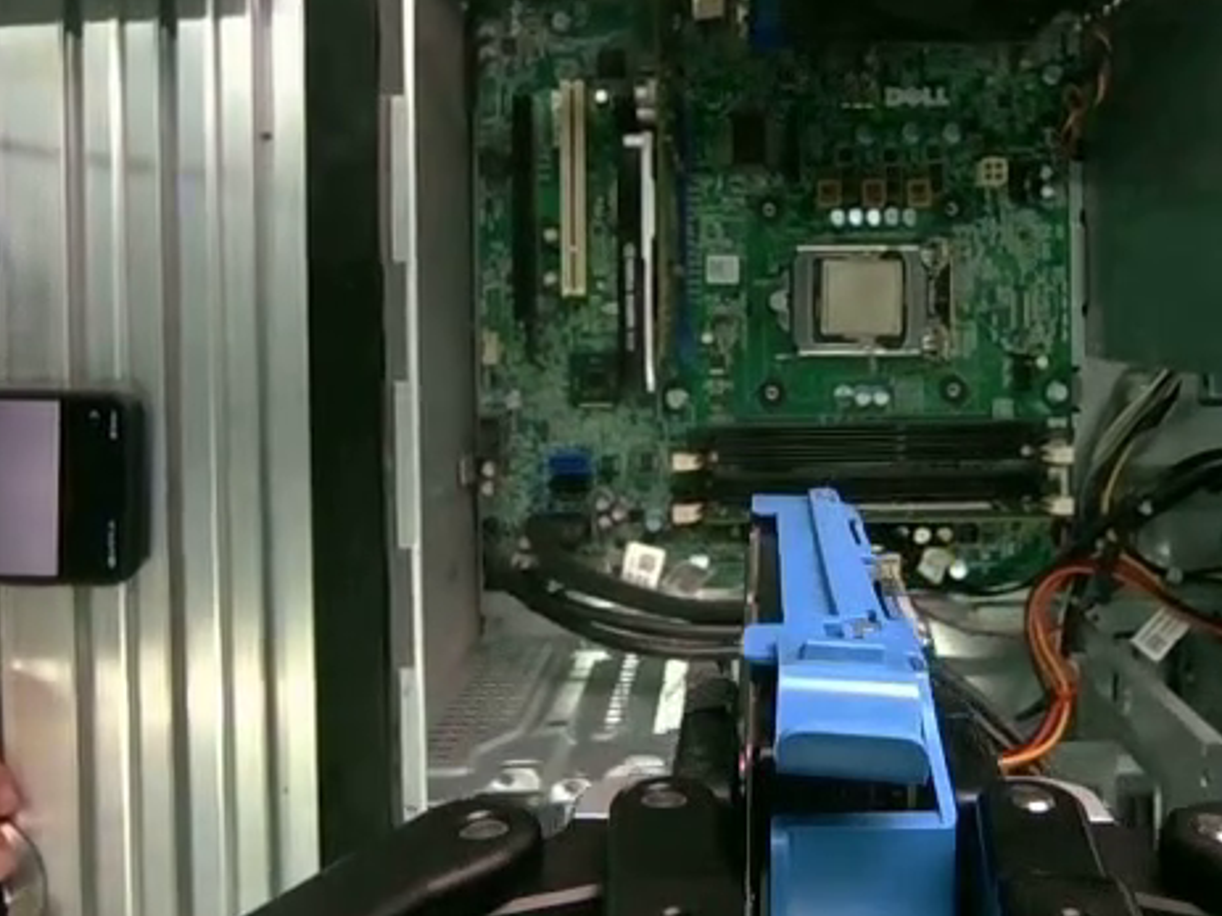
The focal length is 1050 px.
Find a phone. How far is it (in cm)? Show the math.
Location: (35, 479)
Endpoints: (35, 392), (35, 582)
Size in the image = 582 − 392 = 190 px
True size ≈ 7.8 cm
Depth = focal length × true size ÷ size in the image = 1050 × 7.8 ÷ 190 = 43.1 cm
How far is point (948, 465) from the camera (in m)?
0.427
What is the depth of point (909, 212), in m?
0.424
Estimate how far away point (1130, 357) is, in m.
0.394
